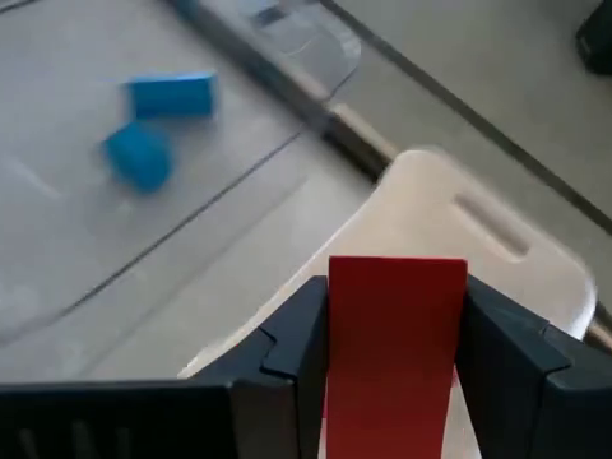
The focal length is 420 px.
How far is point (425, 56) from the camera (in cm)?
167.4
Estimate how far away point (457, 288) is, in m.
0.093
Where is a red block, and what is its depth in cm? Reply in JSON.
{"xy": [395, 295], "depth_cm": 9.3}
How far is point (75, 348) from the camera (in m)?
0.226
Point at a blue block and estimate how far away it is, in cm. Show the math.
Pixel: (172, 96)
Edges: (171, 75), (172, 116)
Size in the image = √((172 - 171)² + (116 - 75)²) = 41 px
Actual size ≈ 2.9 cm
Depth = focal length · actual size / size in the image = 420 · 2.9 / 41 = 29.7 cm
